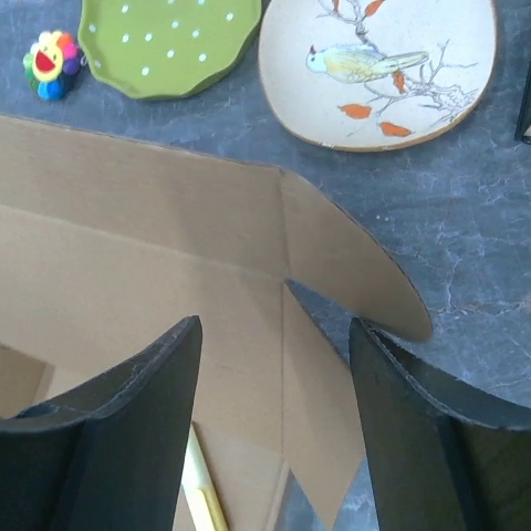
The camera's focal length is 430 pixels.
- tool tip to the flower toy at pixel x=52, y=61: 440 mm
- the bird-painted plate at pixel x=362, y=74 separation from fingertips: 304 mm
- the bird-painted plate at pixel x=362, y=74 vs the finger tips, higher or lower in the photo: higher
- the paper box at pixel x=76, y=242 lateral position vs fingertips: 89 mm left
